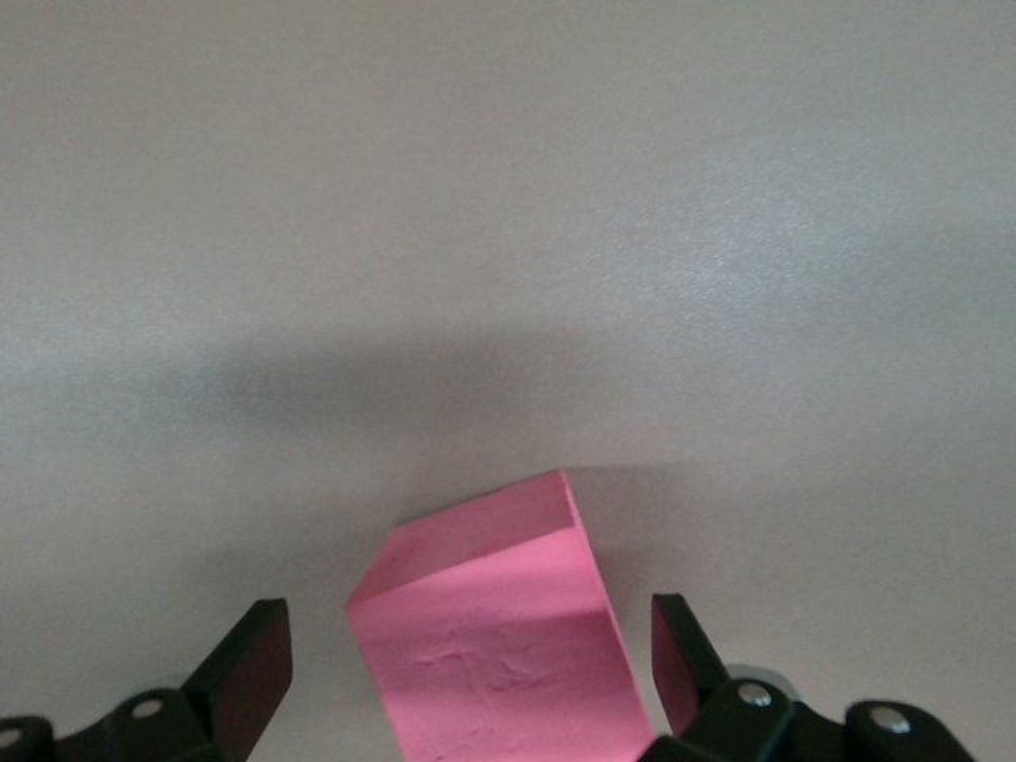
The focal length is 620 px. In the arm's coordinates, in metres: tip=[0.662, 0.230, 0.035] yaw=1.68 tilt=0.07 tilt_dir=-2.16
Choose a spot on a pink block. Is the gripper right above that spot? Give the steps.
Pink block: at (484, 623)
Spot straight below the gripper: (471, 607)
Gap right in the image ~ 0.006 m
Gap up in the image ~ 0.006 m, ignoring height (the point only appears below the landing spot because of the viewpoint)
Image right, in the arm's axes = (cos(yaw), sin(yaw)) = (cos(1.68), sin(1.68)) = (-0.109, 0.994)
Image up, in the arm's axes = (-sin(yaw), cos(yaw)) = (-0.994, -0.109)
Move = gap right * image right + gap up * image up = 0.006 * (-0.109, 0.994) + 0.006 * (-0.994, -0.109) = (-0.007, 0.005) m
Target = tip + move = (0.662, 0.230) + (-0.007, 0.005) = (0.655, 0.235) m
Distance to move = sqrt((-0.007)**2 + 0.005**2) = 0.009 m
Lined up (within 0.02 m)? 0.009 < 0.02, so yes
